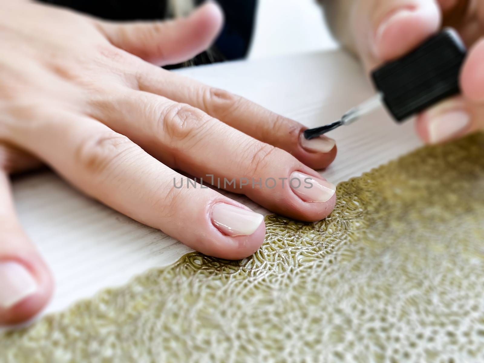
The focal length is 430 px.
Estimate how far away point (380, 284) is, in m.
0.127
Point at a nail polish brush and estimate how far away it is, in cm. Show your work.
Position in the image: (411, 82)
Edge pixels: (307, 138), (465, 48)
Size in the image = √((465 − 307)² + (138 − 48)²) = 182 px
True size ≈ 5.6 cm
Distance = focal length × true size ÷ size in the image = 430 × 5.6 ÷ 182 = 13.2 cm
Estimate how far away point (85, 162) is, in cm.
12.2
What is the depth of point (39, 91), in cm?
12.1
